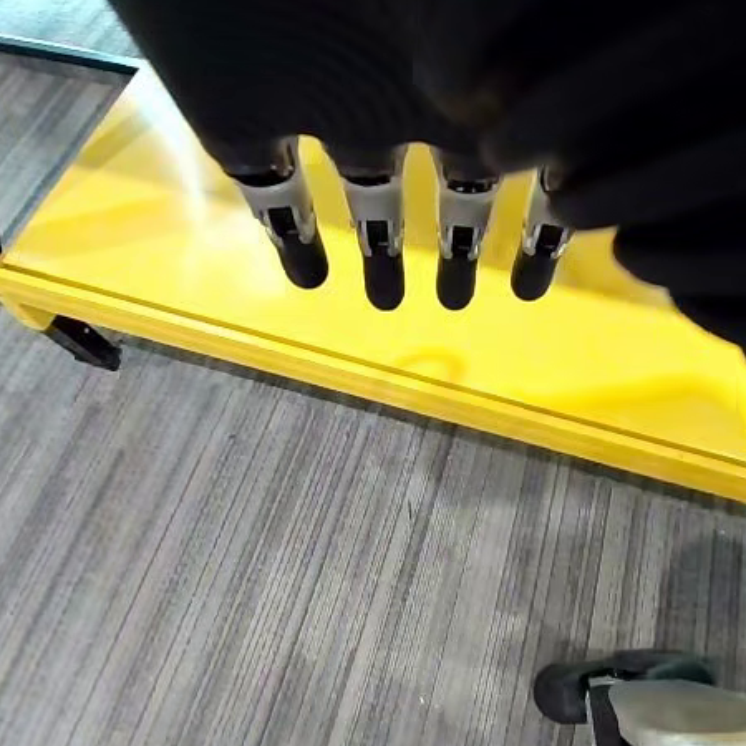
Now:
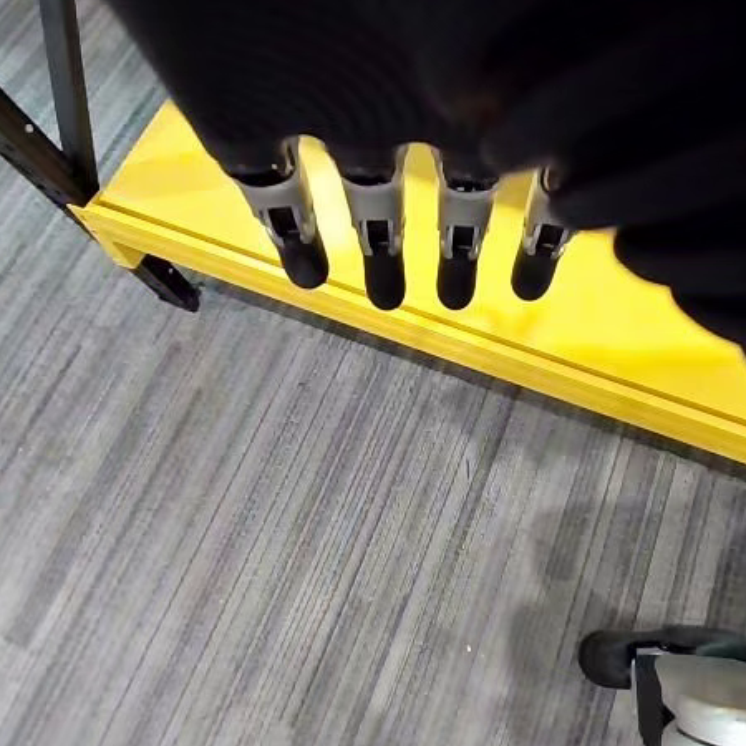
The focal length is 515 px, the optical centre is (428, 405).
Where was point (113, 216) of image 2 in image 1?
[18, 278]
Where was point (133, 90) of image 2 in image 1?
[47, 152]
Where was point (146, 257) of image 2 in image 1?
[57, 318]
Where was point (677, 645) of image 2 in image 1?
[627, 671]
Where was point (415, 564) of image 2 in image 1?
[360, 615]
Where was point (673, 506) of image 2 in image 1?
[613, 529]
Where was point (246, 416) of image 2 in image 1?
[174, 475]
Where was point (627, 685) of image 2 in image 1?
[583, 719]
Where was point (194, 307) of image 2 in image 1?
[114, 366]
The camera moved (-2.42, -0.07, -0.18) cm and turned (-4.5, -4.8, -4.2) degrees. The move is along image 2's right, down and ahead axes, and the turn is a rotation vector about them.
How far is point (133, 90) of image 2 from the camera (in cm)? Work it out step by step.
Same point in image 1: (47, 152)
Lens distortion: small
Without the rotation = (47, 152) rotated by (4.5, 4.8, 4.2) degrees = (116, 90)
Shift in x = 116 - 133 = -17 px
Pixels from centre = 116 - 428 = -312 px
Depth = (focal length * move right - pixels from centre * move ahead) / shift = (515 * (-2.42) - (-312) * (-0.18)) / (-17) = (-1246.3 - 56.16) / (-17) = -1302.46 / (-17) = 76.6 cm
